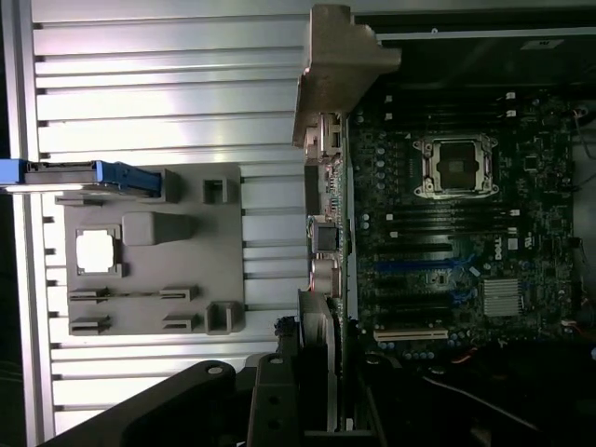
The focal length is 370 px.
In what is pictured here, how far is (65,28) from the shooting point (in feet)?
1.478

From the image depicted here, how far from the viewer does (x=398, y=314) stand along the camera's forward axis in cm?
43.8

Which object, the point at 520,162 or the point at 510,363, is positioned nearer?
the point at 510,363

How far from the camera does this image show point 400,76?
0.391 metres

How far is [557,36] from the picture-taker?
1.004 feet

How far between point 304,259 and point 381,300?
0.104 metres

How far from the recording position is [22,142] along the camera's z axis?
17.77 inches

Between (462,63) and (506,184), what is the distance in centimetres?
16.0

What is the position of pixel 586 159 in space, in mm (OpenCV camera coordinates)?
(351, -83, 440)

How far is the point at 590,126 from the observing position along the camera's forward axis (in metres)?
0.450

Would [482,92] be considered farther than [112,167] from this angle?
Yes

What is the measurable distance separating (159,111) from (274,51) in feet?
0.522

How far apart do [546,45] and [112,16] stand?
0.478 metres

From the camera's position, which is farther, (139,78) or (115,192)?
(139,78)

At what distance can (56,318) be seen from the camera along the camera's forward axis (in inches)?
18.06

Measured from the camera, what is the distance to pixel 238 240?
45.1 centimetres

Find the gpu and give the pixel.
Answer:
(323, 242)

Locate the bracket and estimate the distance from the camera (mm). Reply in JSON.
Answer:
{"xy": [339, 66], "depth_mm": 103}

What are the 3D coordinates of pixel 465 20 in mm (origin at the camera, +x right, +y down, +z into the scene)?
(132, -164, 285)
